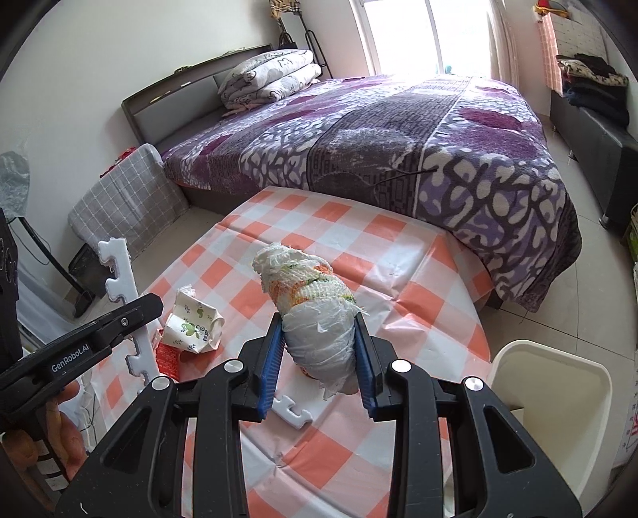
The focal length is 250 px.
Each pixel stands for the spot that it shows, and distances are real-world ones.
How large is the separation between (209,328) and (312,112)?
0.804 m

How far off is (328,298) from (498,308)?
59.6cm

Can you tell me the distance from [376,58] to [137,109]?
7.351 ft

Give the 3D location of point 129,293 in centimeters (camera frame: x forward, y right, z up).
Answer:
(13.7, -13.6, -2.4)

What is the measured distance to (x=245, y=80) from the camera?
128.6 cm

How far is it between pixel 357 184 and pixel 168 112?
67.18 inches

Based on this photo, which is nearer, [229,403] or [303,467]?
[229,403]

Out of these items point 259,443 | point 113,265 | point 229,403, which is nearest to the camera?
point 229,403

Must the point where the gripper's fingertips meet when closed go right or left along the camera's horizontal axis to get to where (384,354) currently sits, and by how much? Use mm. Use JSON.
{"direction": "right", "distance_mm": 25}

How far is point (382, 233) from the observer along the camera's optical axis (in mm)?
396

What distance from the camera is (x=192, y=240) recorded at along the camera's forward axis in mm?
1118

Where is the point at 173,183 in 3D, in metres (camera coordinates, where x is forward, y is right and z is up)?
(1.247, -0.881, 0.464)

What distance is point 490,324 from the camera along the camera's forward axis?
47.5 centimetres

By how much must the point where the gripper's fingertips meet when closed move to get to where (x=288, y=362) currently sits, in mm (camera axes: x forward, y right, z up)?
(158, -39, -90)

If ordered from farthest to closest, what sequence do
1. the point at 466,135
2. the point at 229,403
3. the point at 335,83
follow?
the point at 335,83
the point at 466,135
the point at 229,403

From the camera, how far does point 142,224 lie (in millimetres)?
1176

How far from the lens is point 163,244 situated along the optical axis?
1.189 meters

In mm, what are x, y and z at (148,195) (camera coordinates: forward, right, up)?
(1156, -1006, 382)

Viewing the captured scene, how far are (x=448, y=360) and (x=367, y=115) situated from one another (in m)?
0.603

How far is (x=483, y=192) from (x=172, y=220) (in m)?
1.561

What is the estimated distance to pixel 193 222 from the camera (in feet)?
4.089

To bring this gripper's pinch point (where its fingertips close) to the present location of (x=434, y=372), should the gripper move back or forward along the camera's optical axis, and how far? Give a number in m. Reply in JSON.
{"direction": "forward", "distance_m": 0.100}

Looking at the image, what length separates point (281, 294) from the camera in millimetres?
113

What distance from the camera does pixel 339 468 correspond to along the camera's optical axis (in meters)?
0.184

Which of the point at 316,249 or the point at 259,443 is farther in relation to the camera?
the point at 316,249

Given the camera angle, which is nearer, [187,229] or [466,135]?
[466,135]

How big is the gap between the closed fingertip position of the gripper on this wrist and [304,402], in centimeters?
17.3
